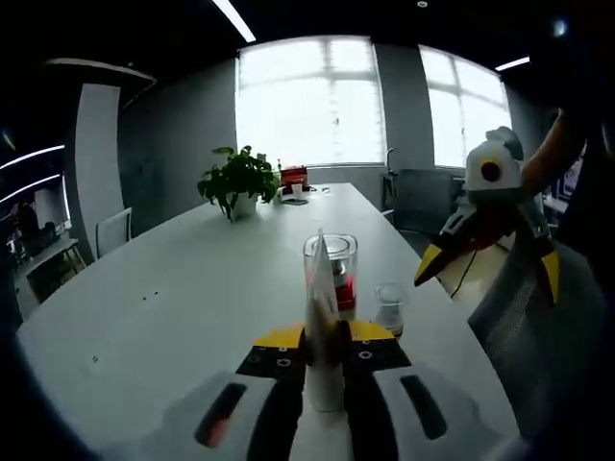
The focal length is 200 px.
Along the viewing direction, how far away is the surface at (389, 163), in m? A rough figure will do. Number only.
2.2
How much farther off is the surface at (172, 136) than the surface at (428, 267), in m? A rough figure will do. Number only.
2.0
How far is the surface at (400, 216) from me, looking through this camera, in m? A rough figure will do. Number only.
1.5
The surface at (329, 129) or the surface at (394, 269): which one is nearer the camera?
surface at (394, 269)
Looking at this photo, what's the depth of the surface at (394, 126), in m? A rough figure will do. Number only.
2.0
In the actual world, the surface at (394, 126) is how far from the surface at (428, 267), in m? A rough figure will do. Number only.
2.4
